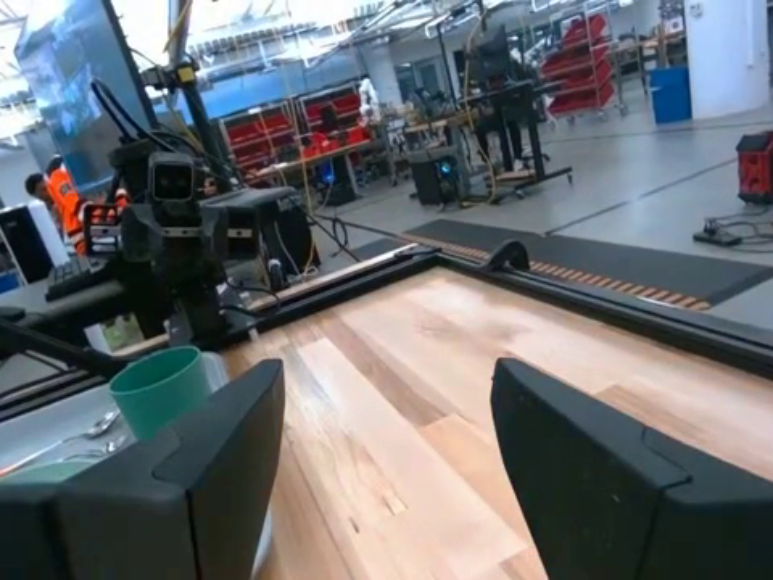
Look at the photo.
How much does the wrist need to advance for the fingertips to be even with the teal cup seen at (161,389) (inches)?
around 10.3 inches
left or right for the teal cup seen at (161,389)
left
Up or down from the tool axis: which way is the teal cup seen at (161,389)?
down
